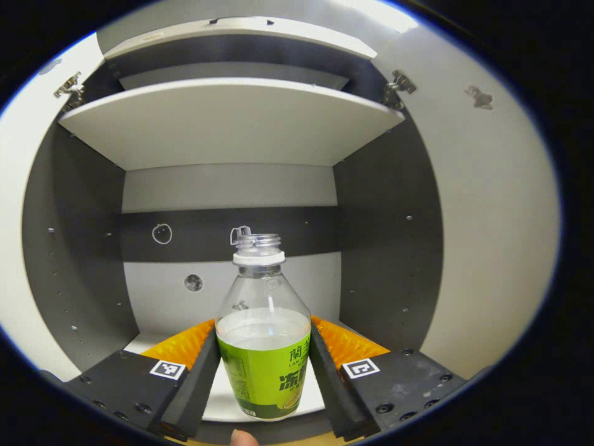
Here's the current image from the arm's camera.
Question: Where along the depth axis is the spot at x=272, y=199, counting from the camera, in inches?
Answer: 16

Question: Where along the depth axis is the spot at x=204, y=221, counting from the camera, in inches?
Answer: 14

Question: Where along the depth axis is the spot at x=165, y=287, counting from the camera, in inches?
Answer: 13

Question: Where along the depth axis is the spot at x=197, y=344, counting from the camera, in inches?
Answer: 3

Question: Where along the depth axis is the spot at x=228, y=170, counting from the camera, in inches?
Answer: 15

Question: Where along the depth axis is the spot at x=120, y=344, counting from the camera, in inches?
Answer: 7

